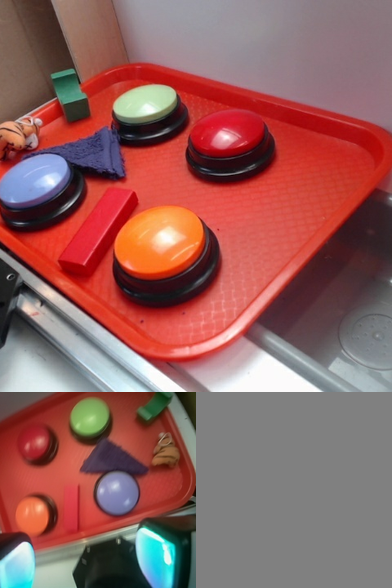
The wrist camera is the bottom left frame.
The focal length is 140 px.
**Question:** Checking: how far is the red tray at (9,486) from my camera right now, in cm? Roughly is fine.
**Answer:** Close to 28 cm.

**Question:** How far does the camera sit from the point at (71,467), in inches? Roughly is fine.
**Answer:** The point at (71,467) sits about 11 in away.

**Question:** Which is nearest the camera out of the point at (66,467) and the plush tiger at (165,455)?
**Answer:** Pretty sure it's the plush tiger at (165,455).

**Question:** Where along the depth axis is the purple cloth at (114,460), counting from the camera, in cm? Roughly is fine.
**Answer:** Depth: 25 cm.

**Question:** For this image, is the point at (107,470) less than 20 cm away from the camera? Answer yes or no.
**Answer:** No

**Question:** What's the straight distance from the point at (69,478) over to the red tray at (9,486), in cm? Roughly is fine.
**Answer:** About 14 cm apart.

